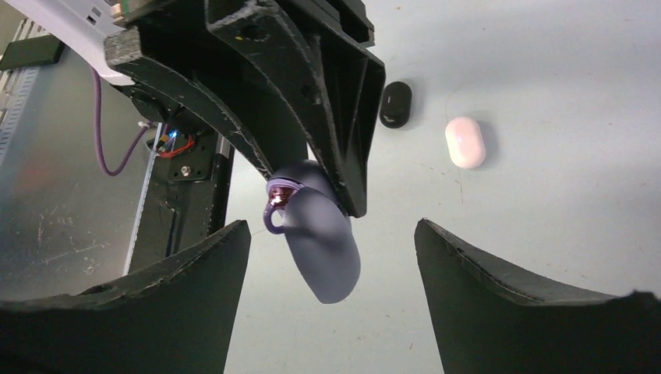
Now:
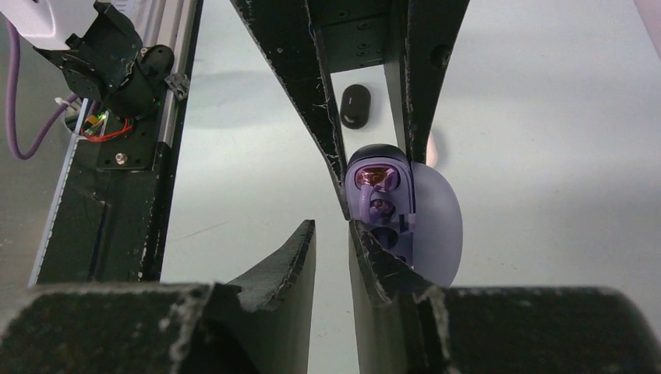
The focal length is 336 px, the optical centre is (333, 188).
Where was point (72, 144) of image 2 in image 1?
[151, 160]
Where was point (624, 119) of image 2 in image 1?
out of view
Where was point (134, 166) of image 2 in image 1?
[196, 177]
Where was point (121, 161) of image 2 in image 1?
[185, 173]
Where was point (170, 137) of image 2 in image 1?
[226, 148]
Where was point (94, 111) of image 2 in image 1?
[167, 130]
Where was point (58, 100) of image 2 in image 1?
[140, 124]
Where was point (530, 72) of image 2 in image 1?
[608, 42]
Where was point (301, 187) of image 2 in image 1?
hidden
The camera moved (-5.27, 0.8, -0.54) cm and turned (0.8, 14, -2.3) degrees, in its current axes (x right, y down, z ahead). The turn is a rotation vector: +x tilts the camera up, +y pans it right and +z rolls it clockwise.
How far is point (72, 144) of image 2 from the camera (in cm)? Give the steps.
Same point in image 1: (151, 160)
Lens distortion: small
Corrected for the turn = (151, 160) rotated by (-0.8, -14, 2.3) degrees = (28, 149)
Parallax in x = 28 - 72 = -44 px
Pixels from centre = 28 - 333 = -305 px
Depth = (focal length * move right - pixels from centre * move ahead) / parallax = (336 * (-5.27) - (-305) * (-0.54)) / (-44) = (-1770.72 - 164.7) / (-44) = -1935.42 / (-44) = 44.0 cm
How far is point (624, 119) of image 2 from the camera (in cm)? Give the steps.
Same point in image 1: out of view, so can't triangulate
Depth ~ 46.2 cm
